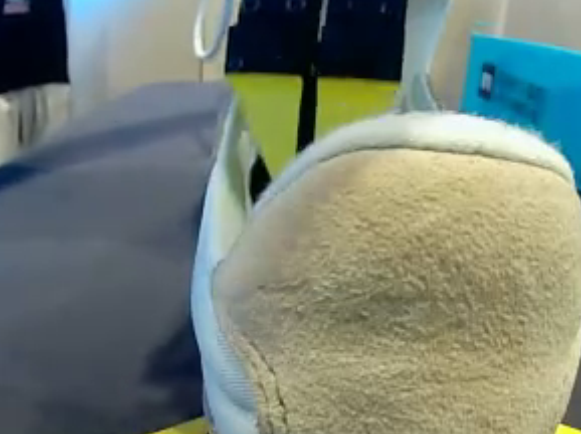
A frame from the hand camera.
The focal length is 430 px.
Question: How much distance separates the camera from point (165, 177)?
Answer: About 36.6 cm.

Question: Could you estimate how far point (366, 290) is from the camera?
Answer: About 5.5 cm.

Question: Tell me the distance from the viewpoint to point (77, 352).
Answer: About 17.5 cm.

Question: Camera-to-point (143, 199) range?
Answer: About 32.5 cm.

